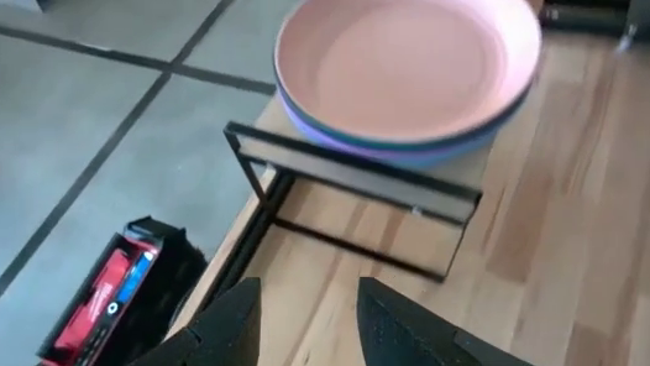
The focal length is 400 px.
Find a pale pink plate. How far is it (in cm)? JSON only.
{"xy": [403, 69], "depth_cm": 32.1}
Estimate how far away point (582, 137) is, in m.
0.458
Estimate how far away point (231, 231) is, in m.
0.490
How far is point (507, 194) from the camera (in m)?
0.443
